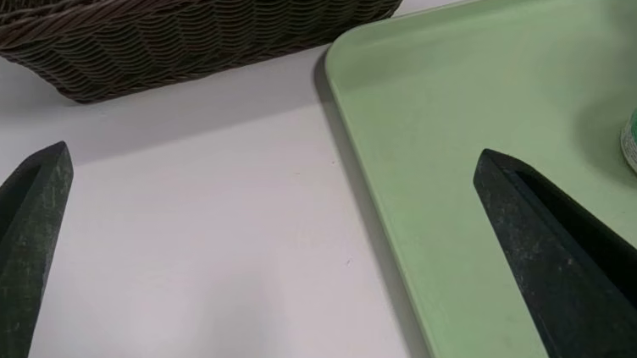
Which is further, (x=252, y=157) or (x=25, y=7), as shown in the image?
(x=25, y=7)

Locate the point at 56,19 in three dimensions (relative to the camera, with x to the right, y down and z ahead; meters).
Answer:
(-0.129, -0.079, 0.252)

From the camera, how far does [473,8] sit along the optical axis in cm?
37.2

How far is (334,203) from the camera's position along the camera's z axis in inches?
12.04

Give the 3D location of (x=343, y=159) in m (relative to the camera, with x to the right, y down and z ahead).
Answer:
(0.013, -0.011, 0.322)

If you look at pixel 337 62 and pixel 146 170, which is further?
pixel 337 62

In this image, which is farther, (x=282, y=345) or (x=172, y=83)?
(x=172, y=83)

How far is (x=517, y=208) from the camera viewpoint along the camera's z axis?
0.112 metres

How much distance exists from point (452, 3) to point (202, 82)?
0.560 feet

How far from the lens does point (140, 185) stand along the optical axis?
315mm

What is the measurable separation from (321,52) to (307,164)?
0.299ft

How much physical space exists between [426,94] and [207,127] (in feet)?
0.442

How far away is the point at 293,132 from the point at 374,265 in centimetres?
9.7

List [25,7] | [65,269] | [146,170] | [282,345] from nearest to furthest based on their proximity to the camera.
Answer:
[282,345]
[65,269]
[146,170]
[25,7]

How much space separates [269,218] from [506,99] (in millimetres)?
156

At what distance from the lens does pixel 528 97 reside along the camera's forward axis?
0.339 meters

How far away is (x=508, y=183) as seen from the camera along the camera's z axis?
4.52 inches

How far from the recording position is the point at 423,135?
0.327 metres

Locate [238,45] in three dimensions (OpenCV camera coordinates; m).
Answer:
(-0.051, -0.084, 0.339)

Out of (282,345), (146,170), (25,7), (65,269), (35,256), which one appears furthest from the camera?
(25,7)

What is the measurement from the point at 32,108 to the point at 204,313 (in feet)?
0.654

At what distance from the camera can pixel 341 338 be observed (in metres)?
0.264

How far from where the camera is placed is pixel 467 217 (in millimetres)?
298
